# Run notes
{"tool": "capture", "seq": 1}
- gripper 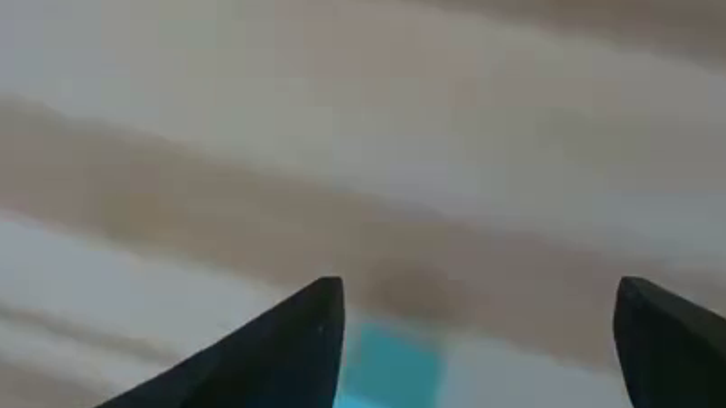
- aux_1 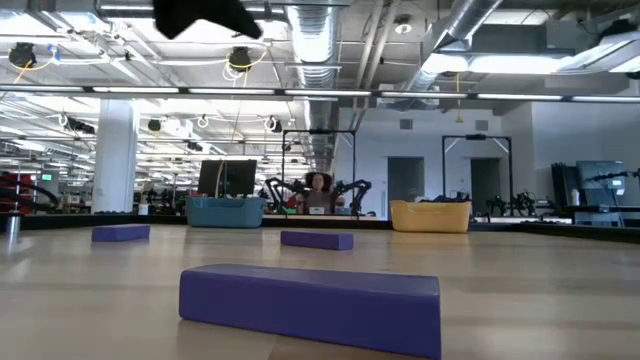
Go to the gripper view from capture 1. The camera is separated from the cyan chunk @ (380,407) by 163 mm.
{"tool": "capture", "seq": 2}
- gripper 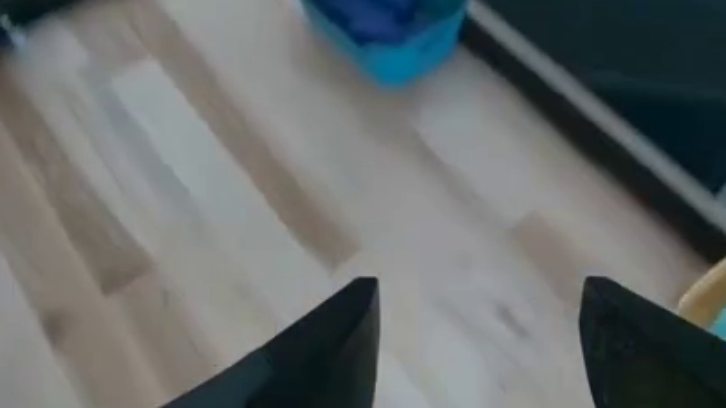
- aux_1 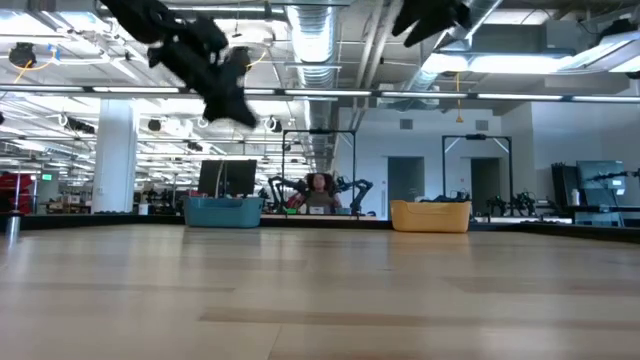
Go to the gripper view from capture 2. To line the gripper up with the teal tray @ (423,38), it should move 15 mm to the left and 17 mm up.
